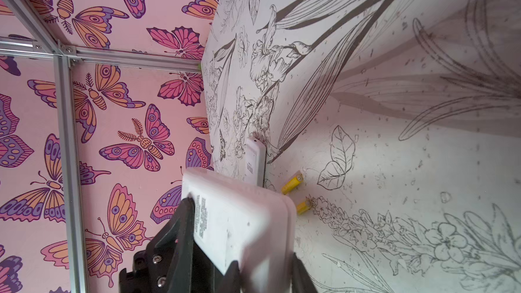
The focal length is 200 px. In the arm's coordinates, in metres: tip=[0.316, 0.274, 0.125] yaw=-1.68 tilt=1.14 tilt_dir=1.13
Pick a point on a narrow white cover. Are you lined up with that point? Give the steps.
Narrow white cover: at (255, 162)
Spot straight below the gripper: (403, 220)
Gap right in the image ≈ -0.218 m
Gap up in the image ≈ 0.005 m
Image right, in the arm's axes = (cos(yaw), sin(yaw)) = (cos(-1.68), sin(-1.68)) = (-0.109, -0.994)
Image up, in the arm's axes = (-sin(yaw), cos(yaw)) = (0.994, -0.109)
Move = gap right × image right + gap up × image up = -0.218 × (-0.109, -0.994) + 0.005 × (0.994, -0.109) = (0.029, 0.216) m
Target = tip + move = (0.316, 0.274) + (0.029, 0.216) = (0.345, 0.490) m
Distance to move = √(0.029² + 0.216²) = 0.218 m
Lined up (within 0.02 m)? 0.218 ≥ 0.02, so no
